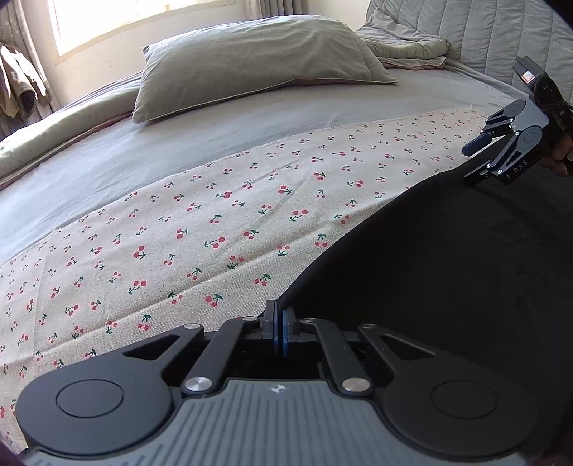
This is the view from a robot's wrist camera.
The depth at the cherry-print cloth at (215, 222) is 25.8 centimetres.
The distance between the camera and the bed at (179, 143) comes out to 40.7 centimetres.
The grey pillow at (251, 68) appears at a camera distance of 51.6 centimetres.
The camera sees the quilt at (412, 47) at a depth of 77.0 centimetres.
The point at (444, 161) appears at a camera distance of 31.4 centimetres.
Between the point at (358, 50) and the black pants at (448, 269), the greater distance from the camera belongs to the point at (358, 50).
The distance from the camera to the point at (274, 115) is 44.7 centimetres.
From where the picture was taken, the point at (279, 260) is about 22.1 centimetres away.
